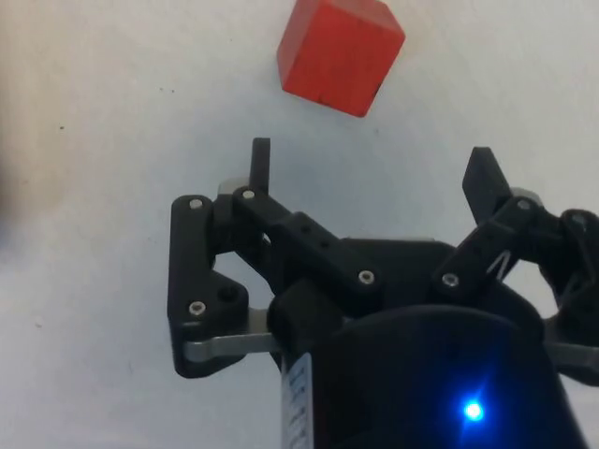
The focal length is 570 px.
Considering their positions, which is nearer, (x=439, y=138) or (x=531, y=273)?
(x=439, y=138)

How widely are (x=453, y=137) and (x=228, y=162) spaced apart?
0.499 feet

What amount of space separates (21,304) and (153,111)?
7.73 inches

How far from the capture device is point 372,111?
0.366 m

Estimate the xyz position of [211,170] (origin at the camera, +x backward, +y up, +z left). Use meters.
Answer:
(-0.380, 0.043, 0.060)

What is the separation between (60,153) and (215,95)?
0.347ft

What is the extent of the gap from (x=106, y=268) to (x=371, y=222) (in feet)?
0.654

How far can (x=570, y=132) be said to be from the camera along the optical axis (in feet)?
1.290

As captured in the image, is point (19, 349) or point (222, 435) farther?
point (222, 435)

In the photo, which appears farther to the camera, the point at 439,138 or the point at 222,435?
the point at 222,435

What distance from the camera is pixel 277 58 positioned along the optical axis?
1.087ft

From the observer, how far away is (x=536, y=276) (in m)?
0.478

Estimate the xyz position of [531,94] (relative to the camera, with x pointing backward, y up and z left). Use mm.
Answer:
(-372, 91, -149)

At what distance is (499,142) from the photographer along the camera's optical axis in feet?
1.288

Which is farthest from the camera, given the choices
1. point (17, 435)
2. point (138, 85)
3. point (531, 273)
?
point (17, 435)

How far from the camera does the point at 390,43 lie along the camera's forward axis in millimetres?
283

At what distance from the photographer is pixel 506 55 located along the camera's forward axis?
0.354 m

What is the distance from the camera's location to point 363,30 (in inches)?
10.91

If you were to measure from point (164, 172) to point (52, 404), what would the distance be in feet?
0.887

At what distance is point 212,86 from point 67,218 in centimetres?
14.0

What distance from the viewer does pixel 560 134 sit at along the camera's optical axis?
1.291ft

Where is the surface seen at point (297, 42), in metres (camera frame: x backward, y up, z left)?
(-0.290, 0.097, 0.002)

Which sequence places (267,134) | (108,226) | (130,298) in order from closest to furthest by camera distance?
(267,134) → (108,226) → (130,298)
